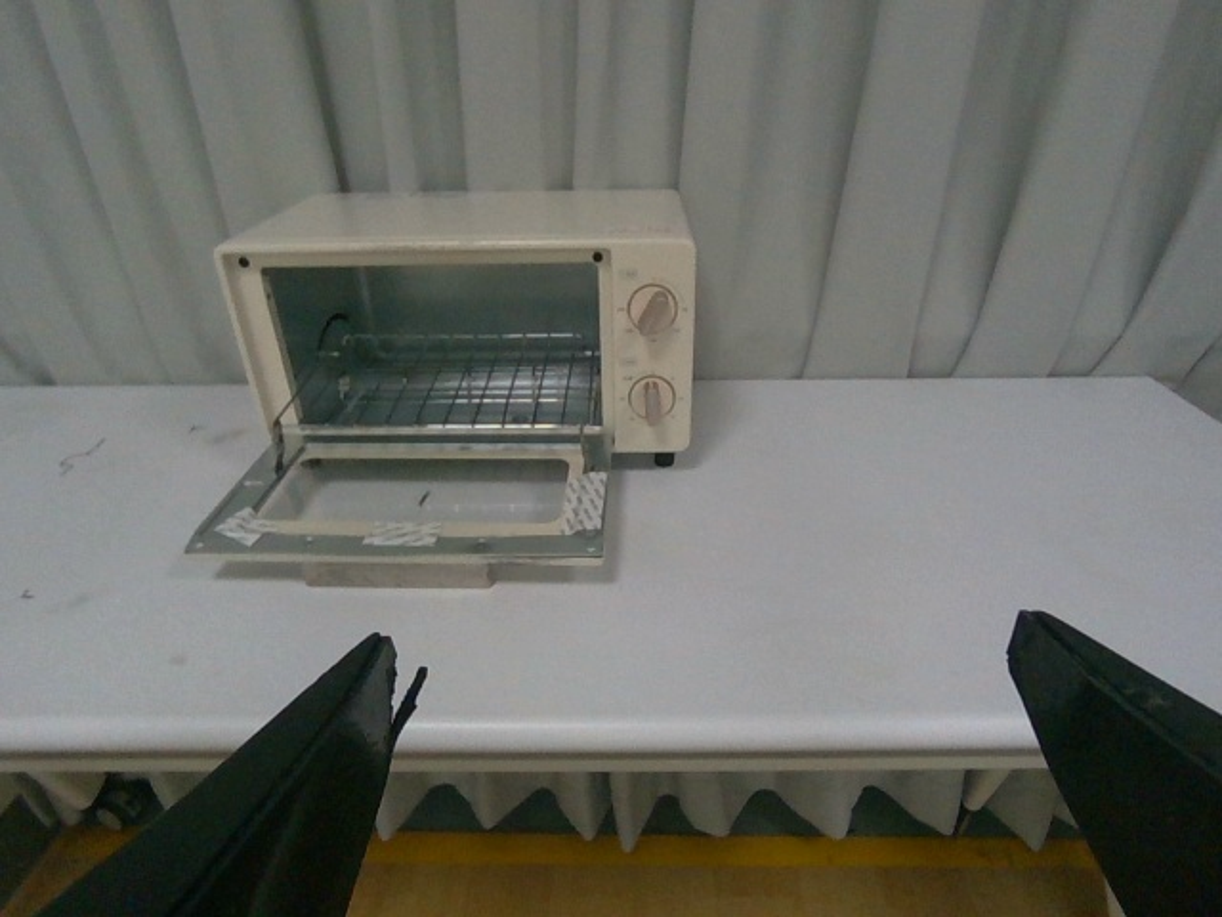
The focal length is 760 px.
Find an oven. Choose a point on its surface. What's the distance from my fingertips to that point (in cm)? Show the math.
Where the fingertips would meet: pixel (671, 638), depth: about 10.0 cm
Oven: pixel (455, 354), depth: about 77.9 cm
Forward = object depth - fingertip depth = 77.9 - 10.0 = 67.9 cm
Right of the fingertips: about -16.8 cm
Down from the fingertips: about -13.9 cm
Distance = sqrt(forward^2 + right^2 + down^2) = sqrt(67.9^2 + (-16.8)^2 + (-13.9)^2) = 71.3 cm
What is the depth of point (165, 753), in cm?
42.0
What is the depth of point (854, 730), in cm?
41.8
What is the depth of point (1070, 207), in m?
0.700
